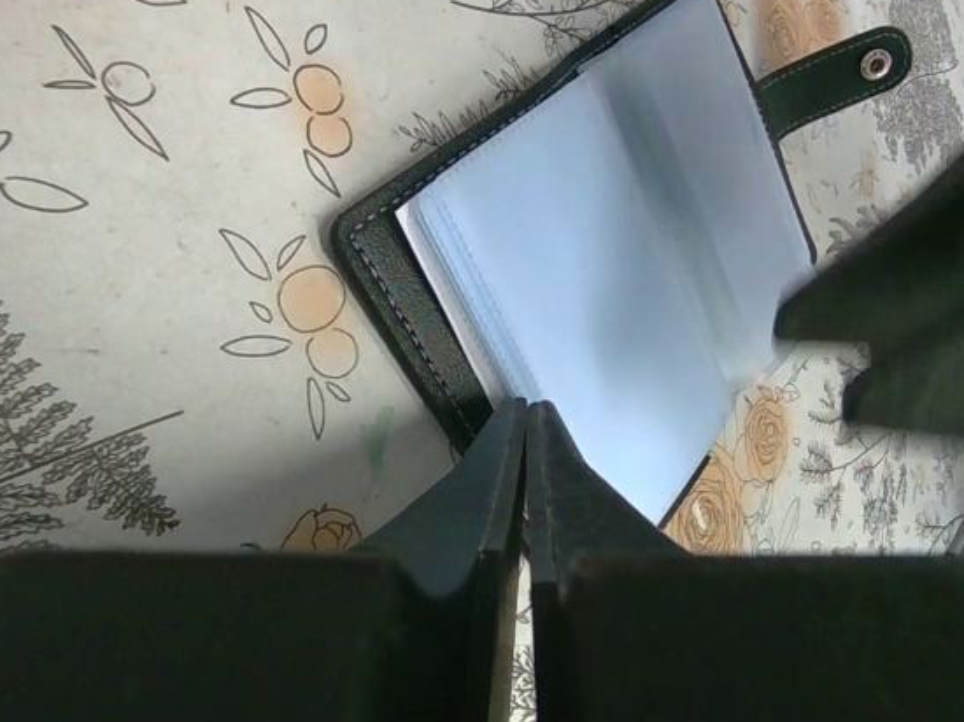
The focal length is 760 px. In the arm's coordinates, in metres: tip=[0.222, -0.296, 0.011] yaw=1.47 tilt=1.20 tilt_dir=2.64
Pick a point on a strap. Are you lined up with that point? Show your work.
Strap: at (852, 70)
Where the gripper would land if it went straight down: (501, 415)
Error right in the image ≈ 0.117 m
Error up in the image ≈ 0.108 m
Image right, in the arm's axes = (cos(yaw), sin(yaw)) = (cos(1.47), sin(1.47)) = (0.101, 0.995)
Image up, in the arm's axes = (-sin(yaw), cos(yaw)) = (-0.995, 0.101)
Move = error right × image right + error up × image up = 0.117 × (0.101, 0.995) + 0.108 × (-0.995, 0.101) = (-0.096, 0.127) m
Target = tip + move = (0.222, -0.296) + (-0.096, 0.127) = (0.126, -0.169) m
Distance to move = √((-0.096)² + 0.127²) = 0.159 m
Lined up (within 0.02 m)? 0.159 ≥ 0.02, so no
